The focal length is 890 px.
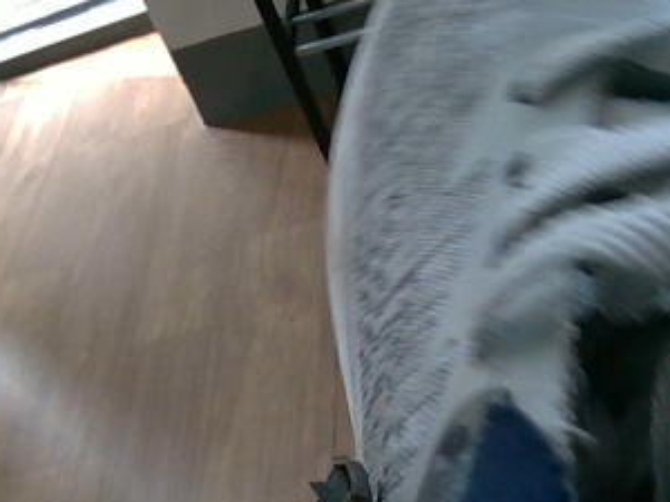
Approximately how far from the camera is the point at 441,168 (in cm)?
11.5

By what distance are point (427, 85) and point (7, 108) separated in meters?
1.544

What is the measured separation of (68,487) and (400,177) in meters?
0.775

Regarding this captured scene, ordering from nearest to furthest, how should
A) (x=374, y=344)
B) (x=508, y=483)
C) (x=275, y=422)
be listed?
(x=508, y=483) < (x=374, y=344) < (x=275, y=422)

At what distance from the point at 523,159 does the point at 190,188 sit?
3.462 ft

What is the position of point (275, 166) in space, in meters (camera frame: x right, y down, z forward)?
(-0.074, -0.104, 1.106)

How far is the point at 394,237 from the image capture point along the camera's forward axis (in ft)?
0.384

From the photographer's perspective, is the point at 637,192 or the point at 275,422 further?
the point at 275,422

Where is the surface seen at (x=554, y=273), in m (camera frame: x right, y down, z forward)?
(0.020, 0.002, 0.082)

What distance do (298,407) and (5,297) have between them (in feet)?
1.596

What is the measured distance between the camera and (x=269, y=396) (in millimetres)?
814

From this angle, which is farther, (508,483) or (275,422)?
(275,422)

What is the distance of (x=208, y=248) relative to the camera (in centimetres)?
101.8

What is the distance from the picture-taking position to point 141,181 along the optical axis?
1.193 m

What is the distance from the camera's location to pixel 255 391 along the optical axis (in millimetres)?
825

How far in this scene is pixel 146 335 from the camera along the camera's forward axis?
0.937 metres

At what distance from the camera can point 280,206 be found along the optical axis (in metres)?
1.031

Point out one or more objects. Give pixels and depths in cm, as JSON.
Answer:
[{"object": "grey knit sneaker", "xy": [628, 152], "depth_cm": 9.2}]
